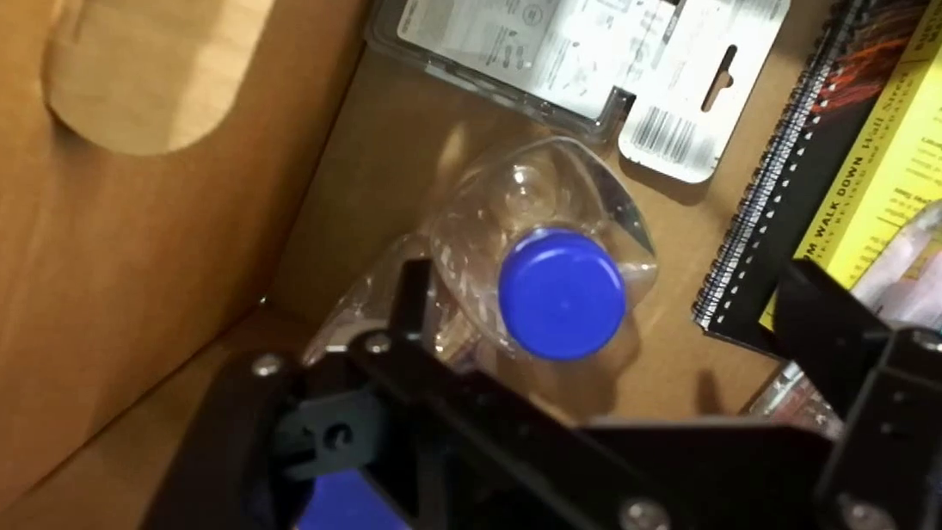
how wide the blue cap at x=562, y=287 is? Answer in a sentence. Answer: The real-world width of the blue cap at x=562, y=287 is close to 0.031 meters.
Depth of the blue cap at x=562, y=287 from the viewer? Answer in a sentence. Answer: The estimated depth of the blue cap at x=562, y=287 from the camera is 0.154 meters.
